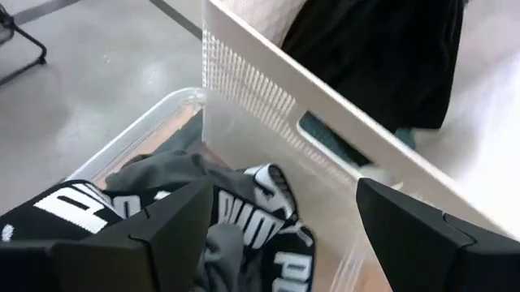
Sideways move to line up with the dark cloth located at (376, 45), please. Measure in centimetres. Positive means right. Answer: 11.6
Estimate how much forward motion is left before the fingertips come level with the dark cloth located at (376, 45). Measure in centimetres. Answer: 21.4
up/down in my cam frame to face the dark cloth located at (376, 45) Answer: up
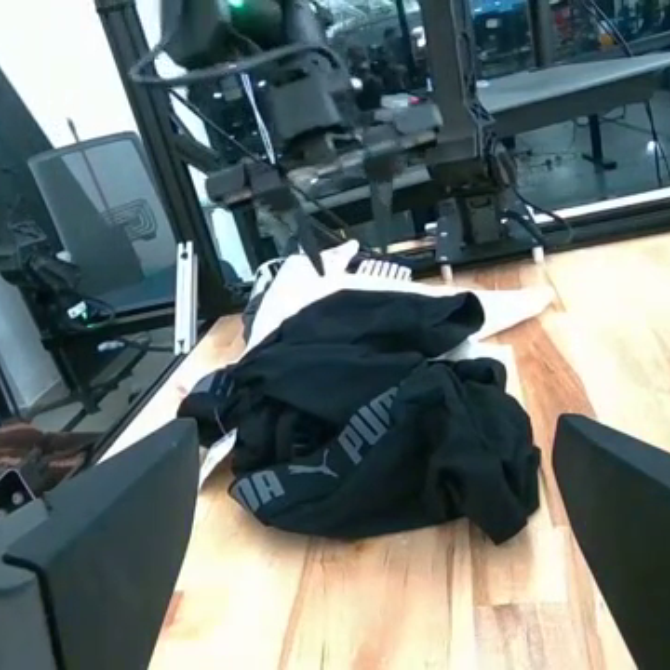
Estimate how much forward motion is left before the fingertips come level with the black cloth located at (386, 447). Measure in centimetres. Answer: 20.1
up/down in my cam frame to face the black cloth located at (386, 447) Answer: down
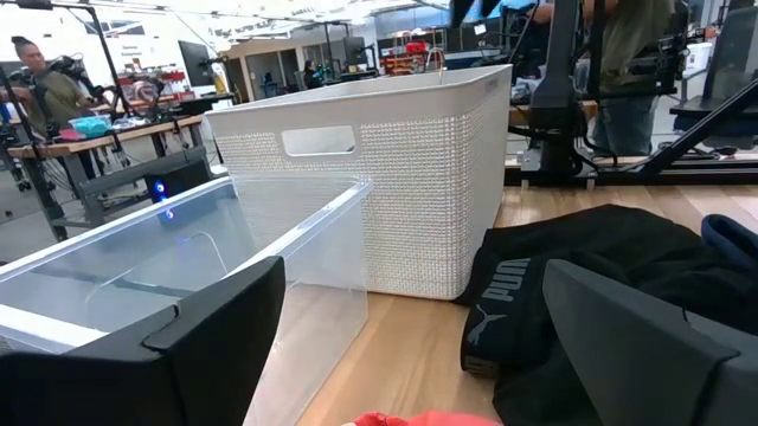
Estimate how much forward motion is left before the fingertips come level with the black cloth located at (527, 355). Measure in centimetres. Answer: 11.9
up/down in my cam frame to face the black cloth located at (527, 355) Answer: down
